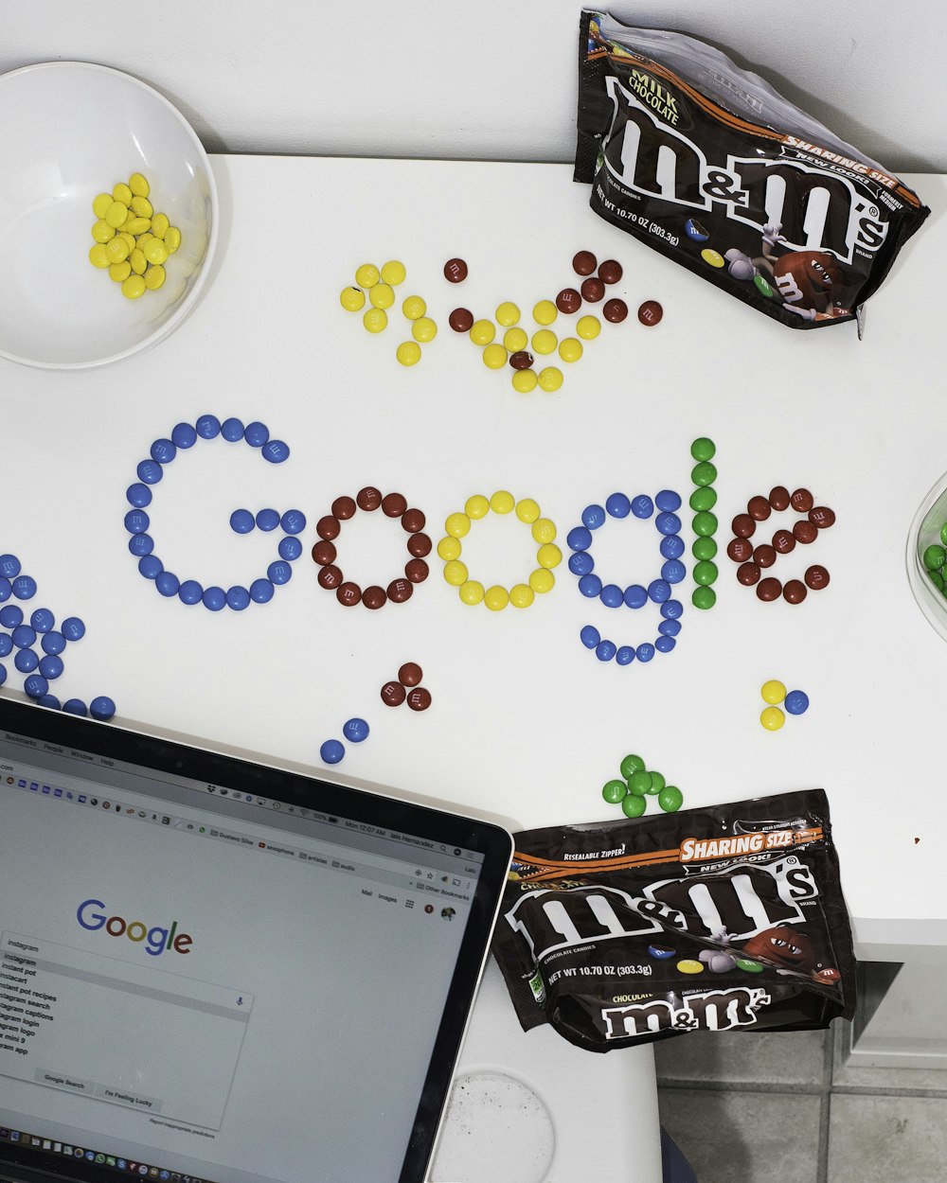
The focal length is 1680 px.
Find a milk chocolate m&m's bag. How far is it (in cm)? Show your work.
Location: (678, 924)
Opposite edges: (493, 942), (846, 909)
Apparent size = sqrt((846 - 493)^2 + (942 - 909)^2) = 355 px
True size ≈ 18.5 cm
Depth = focal length * true size / apparent size = 1680 * 18.5 / 355 = 87.5 cm
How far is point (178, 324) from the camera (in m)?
0.942
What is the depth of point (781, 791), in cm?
89.5
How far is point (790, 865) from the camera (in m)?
0.880
